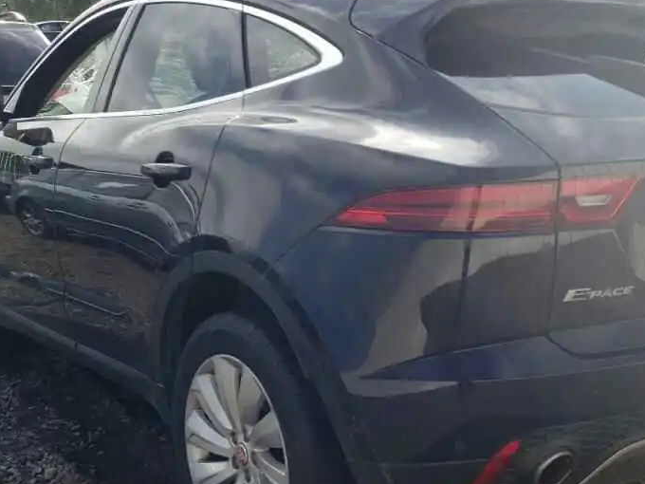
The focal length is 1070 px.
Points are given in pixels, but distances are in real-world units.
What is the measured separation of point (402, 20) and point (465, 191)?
67cm

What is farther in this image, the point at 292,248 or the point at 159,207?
the point at 159,207

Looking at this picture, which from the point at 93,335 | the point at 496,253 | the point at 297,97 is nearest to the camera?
the point at 496,253

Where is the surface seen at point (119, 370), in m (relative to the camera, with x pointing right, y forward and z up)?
(-0.70, 3.73, -0.44)

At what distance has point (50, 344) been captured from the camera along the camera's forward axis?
4.28m

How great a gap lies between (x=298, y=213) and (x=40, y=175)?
5.58 feet

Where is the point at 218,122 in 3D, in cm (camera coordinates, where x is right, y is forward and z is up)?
(-30, 315, 34)

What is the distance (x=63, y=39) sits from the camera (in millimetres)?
4384

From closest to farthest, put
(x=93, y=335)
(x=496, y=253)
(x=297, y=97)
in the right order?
(x=496, y=253) → (x=297, y=97) → (x=93, y=335)

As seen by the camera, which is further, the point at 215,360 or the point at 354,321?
the point at 215,360

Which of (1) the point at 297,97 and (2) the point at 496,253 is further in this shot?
(1) the point at 297,97

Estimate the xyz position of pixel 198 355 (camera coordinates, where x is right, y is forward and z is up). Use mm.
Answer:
(-357, 3125, -328)

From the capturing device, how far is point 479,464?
2.47 metres

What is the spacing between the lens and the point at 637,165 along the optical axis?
2548mm

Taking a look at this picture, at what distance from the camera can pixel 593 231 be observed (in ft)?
8.21

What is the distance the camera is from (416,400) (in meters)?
2.46

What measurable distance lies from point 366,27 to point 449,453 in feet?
3.88

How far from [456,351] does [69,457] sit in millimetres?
2215

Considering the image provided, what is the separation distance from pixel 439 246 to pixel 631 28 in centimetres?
113

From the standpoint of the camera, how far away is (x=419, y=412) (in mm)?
2462

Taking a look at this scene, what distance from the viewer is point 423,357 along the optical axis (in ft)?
8.06

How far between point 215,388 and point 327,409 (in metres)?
0.54

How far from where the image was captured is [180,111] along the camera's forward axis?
3.37m
